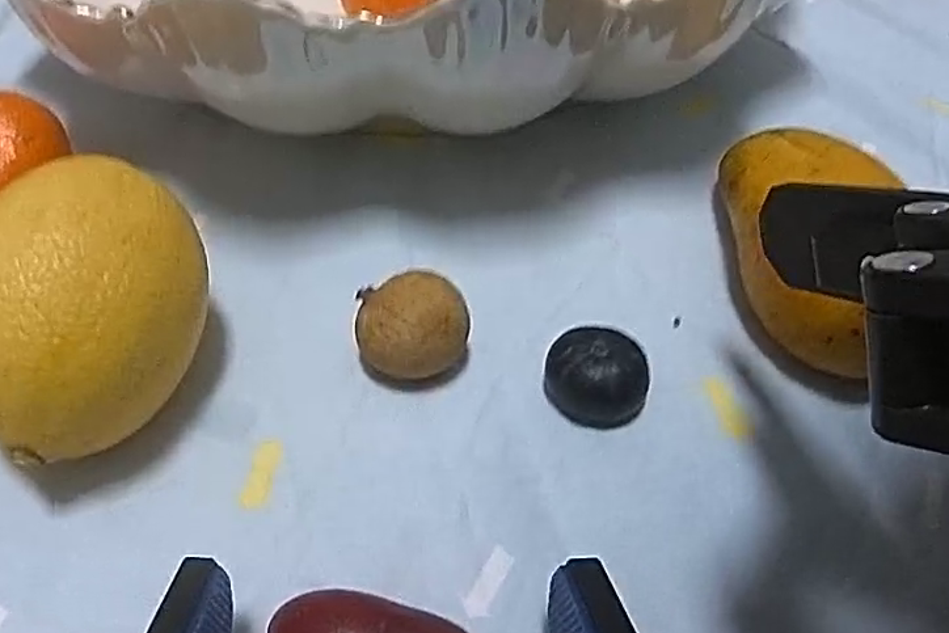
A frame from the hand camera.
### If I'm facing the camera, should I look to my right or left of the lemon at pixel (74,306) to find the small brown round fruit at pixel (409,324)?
left

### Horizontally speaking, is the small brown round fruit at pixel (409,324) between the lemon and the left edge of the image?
no

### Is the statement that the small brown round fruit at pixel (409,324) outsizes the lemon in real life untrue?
yes

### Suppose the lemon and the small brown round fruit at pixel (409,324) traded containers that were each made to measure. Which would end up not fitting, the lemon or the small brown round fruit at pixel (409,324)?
the lemon

